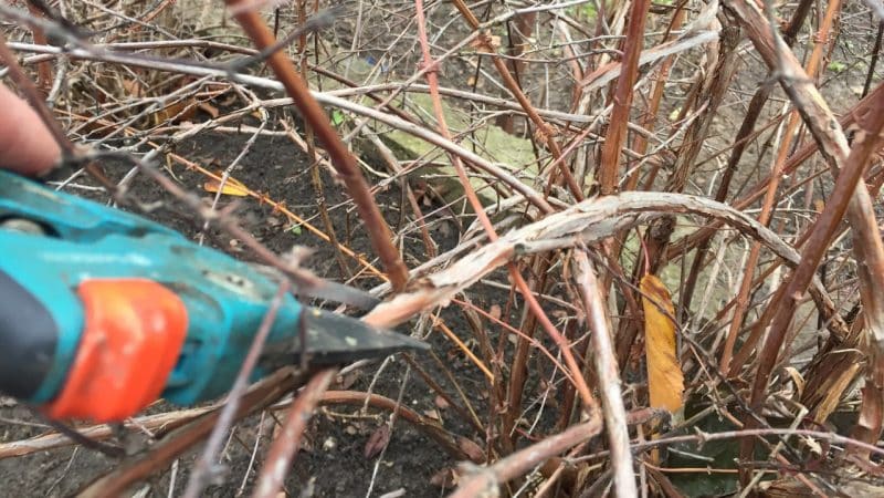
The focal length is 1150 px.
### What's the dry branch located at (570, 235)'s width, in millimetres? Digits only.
12

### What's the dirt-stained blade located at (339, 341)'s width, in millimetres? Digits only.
15

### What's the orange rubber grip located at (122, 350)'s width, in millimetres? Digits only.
25

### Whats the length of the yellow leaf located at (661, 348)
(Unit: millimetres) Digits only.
59

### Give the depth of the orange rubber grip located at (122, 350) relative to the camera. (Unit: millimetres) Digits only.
299

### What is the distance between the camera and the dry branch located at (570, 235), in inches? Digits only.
15.8

